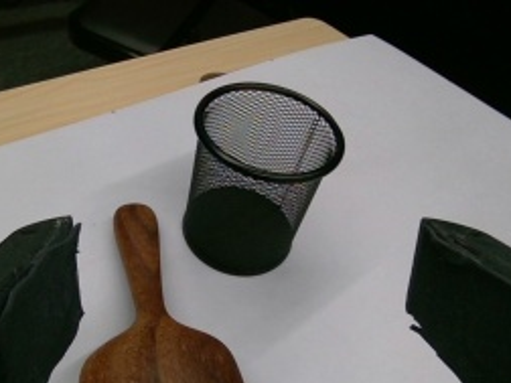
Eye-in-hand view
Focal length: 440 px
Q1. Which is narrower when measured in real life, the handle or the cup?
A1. the handle

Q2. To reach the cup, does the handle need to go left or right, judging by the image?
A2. right

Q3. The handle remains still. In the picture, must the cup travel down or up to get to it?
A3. down

